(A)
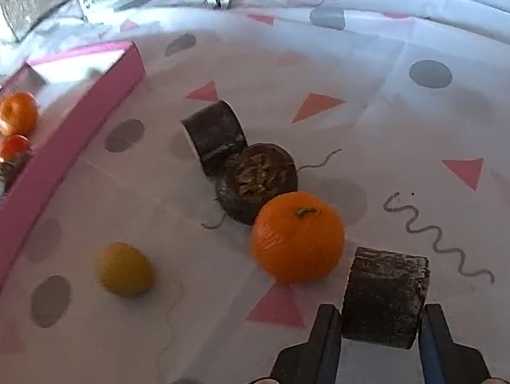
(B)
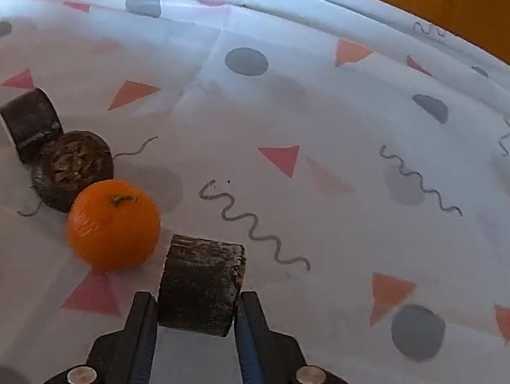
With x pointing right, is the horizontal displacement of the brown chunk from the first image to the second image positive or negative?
Negative

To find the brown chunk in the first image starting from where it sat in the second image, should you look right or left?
Right

